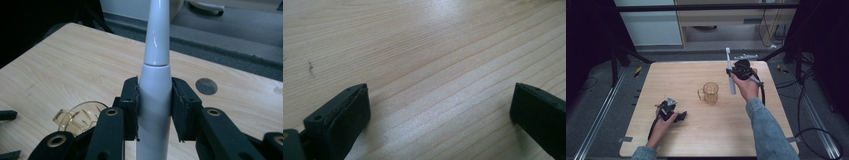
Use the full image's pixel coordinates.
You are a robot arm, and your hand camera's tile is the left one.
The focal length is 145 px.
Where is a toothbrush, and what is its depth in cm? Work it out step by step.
Location: (155, 83)
Endpoints: (140, 79), (171, 80)
Size in pixels = sqrt((171 - 140)**2 + (80 - 79)**2) = 31 px
Real size ~ 2.0 cm
Distance from the camera = focal length * real size / size in pixels = 145 * 2.0 / 31 = 9.4 cm
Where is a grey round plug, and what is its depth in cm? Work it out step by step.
Location: (206, 86)
Endpoints: (195, 86), (216, 86)
Size in pixels = 216 - 195 = 21 px
Real size ~ 4.9 cm
Distance from the camera = focal length * real size / size in pixels = 145 * 4.9 / 21 = 33.8 cm
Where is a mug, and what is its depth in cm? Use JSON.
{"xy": [78, 117], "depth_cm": 22.3}
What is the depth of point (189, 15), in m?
1.586
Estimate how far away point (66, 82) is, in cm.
37.4
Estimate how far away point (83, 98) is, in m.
0.340
